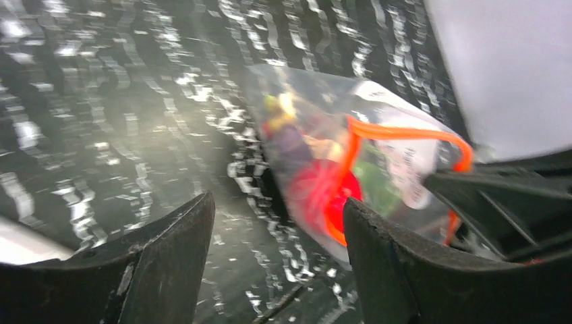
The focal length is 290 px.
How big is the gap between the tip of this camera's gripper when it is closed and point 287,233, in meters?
0.302

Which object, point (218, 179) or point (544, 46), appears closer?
point (218, 179)

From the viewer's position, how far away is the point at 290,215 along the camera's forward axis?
0.442 m

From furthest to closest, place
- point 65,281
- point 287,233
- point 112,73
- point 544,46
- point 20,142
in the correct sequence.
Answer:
point 544,46
point 287,233
point 112,73
point 20,142
point 65,281

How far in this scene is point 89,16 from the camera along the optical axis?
1.083 ft

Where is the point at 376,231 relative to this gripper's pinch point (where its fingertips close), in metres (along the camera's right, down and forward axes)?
(0.034, 0.003, -0.053)

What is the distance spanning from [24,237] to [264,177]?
275mm

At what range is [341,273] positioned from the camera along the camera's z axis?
0.484m

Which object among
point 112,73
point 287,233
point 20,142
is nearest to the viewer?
point 20,142

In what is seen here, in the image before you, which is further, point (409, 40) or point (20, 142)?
point (409, 40)

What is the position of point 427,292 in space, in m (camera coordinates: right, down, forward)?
(0.032, 0.028, 0.062)

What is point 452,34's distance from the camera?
2.050 feet

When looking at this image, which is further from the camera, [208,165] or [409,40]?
[409,40]

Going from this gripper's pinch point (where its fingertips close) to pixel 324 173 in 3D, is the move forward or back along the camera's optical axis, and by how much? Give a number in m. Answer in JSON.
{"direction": "forward", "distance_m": 0.074}

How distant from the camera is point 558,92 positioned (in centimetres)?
53.1

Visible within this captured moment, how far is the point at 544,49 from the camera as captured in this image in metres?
0.519

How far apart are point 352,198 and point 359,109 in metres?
0.080

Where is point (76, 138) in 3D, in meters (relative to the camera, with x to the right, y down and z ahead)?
(-0.227, -0.030, 0.321)

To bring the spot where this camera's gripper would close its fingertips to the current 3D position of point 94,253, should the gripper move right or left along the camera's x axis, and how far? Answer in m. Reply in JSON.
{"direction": "left", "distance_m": 0.047}

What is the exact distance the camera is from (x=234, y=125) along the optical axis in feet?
1.329

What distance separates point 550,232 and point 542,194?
3.1 centimetres

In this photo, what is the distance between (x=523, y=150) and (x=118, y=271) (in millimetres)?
799

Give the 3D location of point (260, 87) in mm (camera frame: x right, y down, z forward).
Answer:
(-29, -113, 425)

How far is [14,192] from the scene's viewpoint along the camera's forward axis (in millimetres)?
296

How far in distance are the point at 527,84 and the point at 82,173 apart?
2.497ft

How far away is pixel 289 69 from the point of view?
1.467ft

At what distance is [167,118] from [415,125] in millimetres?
292
